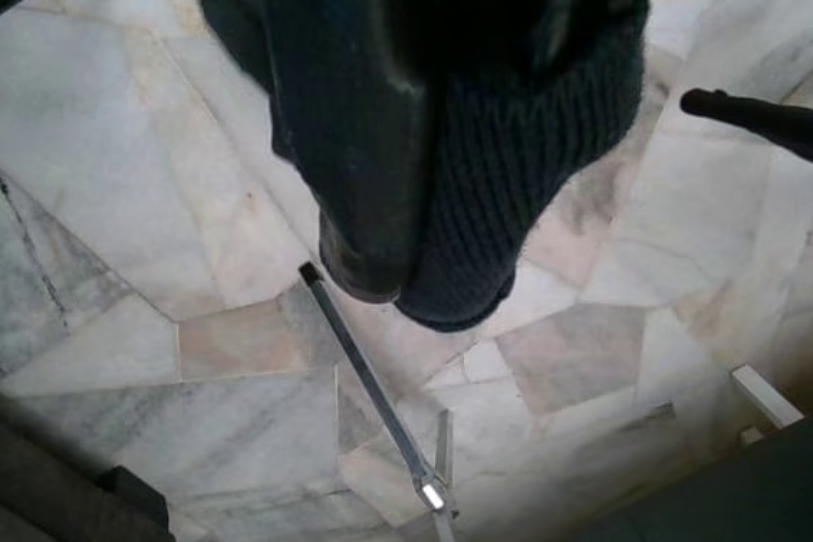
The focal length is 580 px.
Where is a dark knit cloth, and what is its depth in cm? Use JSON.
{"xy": [497, 178], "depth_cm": 5.5}
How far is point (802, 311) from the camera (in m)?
1.145
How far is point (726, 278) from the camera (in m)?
1.184
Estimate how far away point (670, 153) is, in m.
1.002
